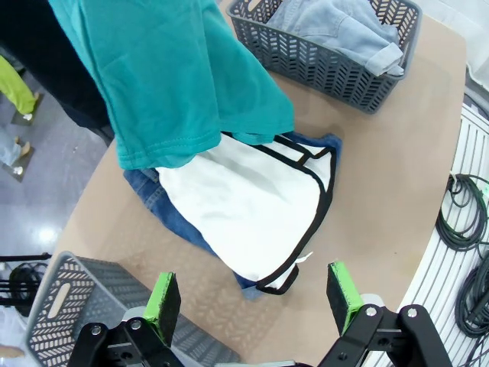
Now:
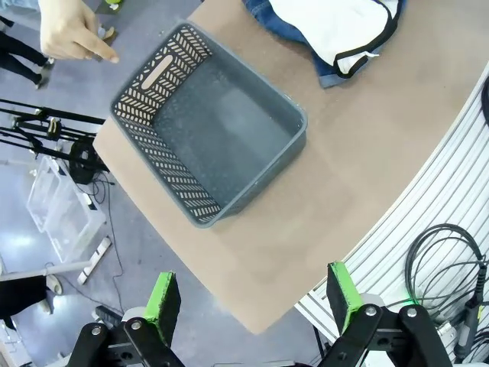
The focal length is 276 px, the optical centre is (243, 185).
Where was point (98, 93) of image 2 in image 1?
[24, 219]
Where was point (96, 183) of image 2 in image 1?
hidden
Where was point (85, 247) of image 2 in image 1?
out of view
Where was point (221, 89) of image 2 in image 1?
hidden
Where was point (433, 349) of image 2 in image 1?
on the gripper
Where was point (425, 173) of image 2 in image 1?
hidden
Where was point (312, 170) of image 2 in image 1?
out of view
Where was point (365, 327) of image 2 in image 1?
on the gripper
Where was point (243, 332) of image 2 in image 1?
out of view
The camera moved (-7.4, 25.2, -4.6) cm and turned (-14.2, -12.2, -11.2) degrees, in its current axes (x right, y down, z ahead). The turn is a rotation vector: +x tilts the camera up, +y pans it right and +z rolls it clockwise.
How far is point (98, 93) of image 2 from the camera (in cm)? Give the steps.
Match in image 1: (24, 219)
Lens distortion: too large to triangulate
Depth ≈ 178.7 cm
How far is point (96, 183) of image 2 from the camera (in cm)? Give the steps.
Match in image 1: hidden, so can't triangulate
Depth ≈ 173.2 cm
